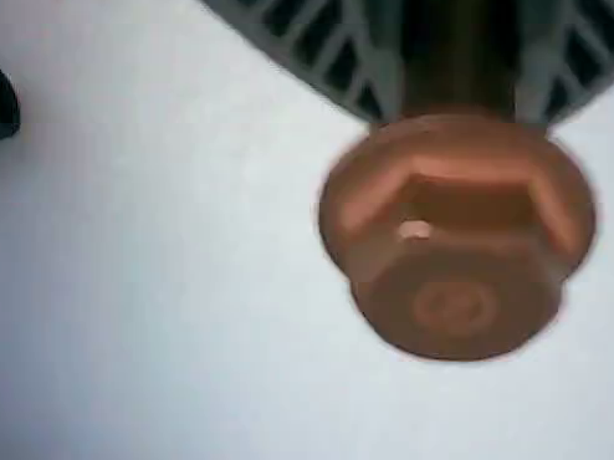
How far away does the spot at pixel 393,358 sit from the point where this was shot?
A) 61.8 centimeters B) 13.4 centimeters C) 28.8 centimeters D) 6.3 centimeters

C) 28.8 centimeters

Looking at this photo, what's the depth of the spot at pixel 66,432?
A) 49.1 centimeters B) 27.8 centimeters

B) 27.8 centimeters

Say the depth of the spot at pixel 60,69.
A) 27.2 centimeters B) 15.0 centimeters

A) 27.2 centimeters

Give me the range from the camera to the spot at pixel 259,352.
A) 28.4 centimeters B) 13.5 centimeters

A) 28.4 centimeters

